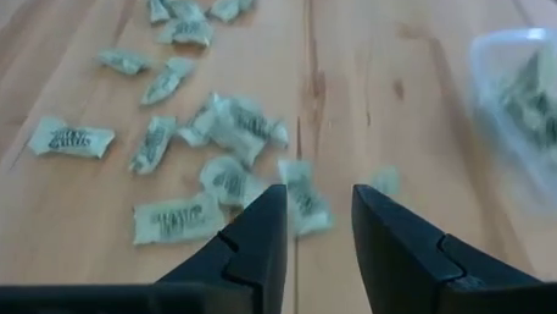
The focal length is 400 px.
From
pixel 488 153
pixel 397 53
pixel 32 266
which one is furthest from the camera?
pixel 397 53

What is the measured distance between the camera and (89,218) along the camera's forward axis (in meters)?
0.27

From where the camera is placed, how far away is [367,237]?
9.2 cm

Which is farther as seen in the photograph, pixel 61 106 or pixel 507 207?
pixel 61 106

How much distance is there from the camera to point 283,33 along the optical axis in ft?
1.23

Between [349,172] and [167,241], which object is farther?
[349,172]

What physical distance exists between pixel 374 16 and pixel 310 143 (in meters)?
0.17

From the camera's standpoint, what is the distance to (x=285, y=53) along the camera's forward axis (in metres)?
0.36

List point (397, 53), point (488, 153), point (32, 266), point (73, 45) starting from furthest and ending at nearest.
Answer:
point (73, 45)
point (397, 53)
point (488, 153)
point (32, 266)

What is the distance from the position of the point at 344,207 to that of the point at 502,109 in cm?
14.7

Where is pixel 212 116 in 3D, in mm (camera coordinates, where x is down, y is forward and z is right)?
(-31, 302, -50)

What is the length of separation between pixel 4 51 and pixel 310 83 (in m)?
0.29

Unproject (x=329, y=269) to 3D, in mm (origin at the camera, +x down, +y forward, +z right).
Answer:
(67, 240, 31)

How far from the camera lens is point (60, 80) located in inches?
13.68

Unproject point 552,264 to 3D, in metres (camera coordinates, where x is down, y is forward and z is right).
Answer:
(0.064, 0.233, 0.164)

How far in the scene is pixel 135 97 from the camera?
0.33m

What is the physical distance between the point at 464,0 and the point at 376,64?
0.14m

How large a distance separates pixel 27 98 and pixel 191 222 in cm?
19.9

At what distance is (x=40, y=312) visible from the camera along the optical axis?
0.114 ft

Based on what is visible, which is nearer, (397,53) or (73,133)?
(73,133)

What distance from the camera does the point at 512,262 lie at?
23.6cm

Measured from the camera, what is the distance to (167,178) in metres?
0.28

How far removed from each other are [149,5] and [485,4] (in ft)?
1.14
